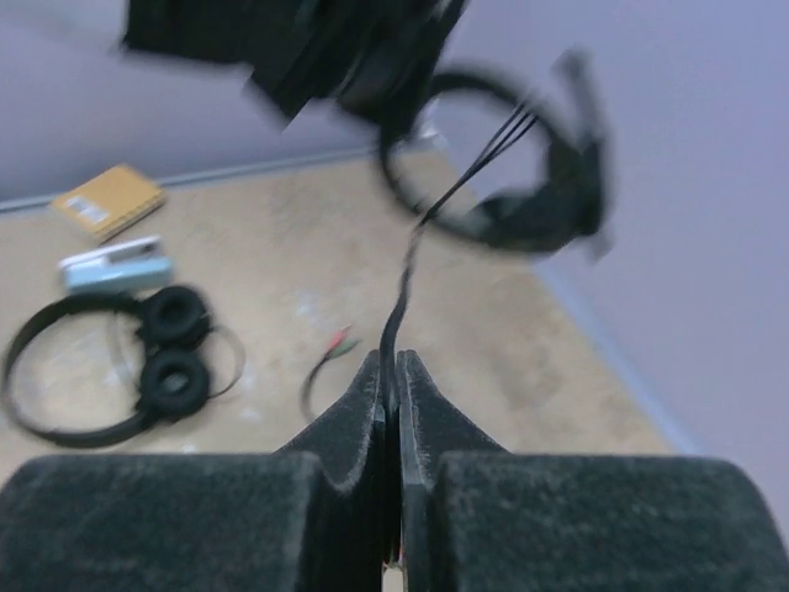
Is the tan notebook closer to the right or left edge of the photo?
1: left
2: right
Answer: 1
In top-left-origin pixel coordinates, would checking whether the y of the round padded earcup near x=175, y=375 exceeds the y of the tan notebook return true?
1: no
2: yes
Answer: 2
If one sentence says the round padded earcup is not left of centre and another says the round padded earcup is not right of centre, which sentence is wrong, the first or the second?
1: the first
2: the second
Answer: 1
